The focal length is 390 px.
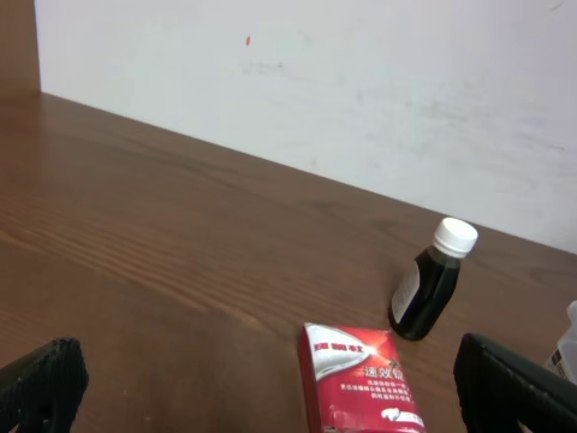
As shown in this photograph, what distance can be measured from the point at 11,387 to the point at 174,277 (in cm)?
28.9

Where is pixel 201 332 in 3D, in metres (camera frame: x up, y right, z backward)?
(-0.093, -0.070, -0.308)

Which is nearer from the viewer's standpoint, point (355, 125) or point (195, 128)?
point (355, 125)

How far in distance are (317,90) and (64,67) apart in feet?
1.399

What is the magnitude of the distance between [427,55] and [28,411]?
55.2 centimetres

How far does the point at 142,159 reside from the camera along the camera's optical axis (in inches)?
20.92

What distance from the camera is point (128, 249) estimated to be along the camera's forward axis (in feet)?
1.215

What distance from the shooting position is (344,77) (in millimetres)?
545

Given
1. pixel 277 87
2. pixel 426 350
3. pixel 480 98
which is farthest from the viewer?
pixel 277 87

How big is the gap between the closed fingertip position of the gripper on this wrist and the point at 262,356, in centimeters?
22.3

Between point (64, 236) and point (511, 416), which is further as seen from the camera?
point (64, 236)

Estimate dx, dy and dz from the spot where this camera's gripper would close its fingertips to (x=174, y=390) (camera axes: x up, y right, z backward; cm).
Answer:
(-8.5, -7.0, -16.6)

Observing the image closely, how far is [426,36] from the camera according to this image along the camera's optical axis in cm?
50.4

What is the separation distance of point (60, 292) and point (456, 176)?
51.7 centimetres

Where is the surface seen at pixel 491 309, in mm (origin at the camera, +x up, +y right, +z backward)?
(-100, 216, -431)

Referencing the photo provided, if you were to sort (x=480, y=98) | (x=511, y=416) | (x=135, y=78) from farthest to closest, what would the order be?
(x=135, y=78)
(x=480, y=98)
(x=511, y=416)

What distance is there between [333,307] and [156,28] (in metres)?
0.477

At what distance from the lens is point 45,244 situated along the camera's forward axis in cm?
34.6

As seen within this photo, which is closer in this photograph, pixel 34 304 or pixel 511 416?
pixel 511 416

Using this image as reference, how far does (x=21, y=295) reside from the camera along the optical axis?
29.2 cm

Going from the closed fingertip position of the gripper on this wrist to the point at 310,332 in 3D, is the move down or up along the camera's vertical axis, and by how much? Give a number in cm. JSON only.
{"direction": "down", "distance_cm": 5.3}

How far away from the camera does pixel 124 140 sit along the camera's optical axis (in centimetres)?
57.0

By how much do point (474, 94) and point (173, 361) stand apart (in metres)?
0.483

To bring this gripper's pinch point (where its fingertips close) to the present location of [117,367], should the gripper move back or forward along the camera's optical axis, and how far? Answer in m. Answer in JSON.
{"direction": "forward", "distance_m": 0.169}

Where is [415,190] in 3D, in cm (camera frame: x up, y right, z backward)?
(3.9, 18.7, -59.6)

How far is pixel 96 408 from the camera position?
23.7 cm

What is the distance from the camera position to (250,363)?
295mm
